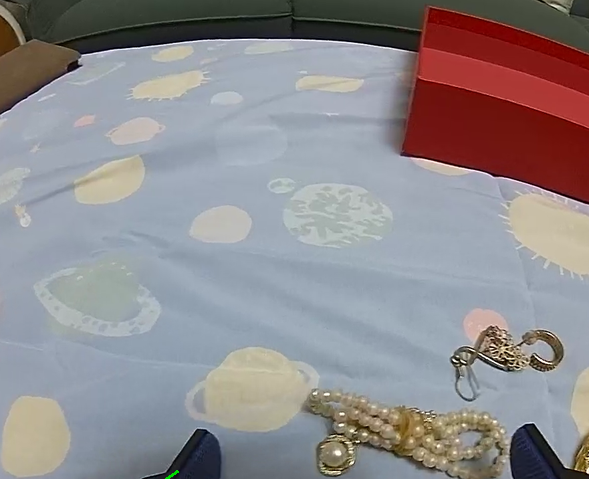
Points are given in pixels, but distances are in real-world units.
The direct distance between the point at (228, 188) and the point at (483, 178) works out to 0.141 metres.
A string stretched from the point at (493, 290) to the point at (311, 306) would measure 0.078 metres.
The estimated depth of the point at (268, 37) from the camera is 0.879 metres.
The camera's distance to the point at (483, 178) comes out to 0.219 metres.
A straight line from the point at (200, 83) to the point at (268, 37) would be 0.650 metres long.
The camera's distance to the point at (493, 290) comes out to 0.161 metres.
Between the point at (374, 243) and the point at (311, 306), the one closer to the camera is the point at (311, 306).
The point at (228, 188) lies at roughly 0.215 metres from the camera.
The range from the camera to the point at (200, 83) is 0.324 metres.
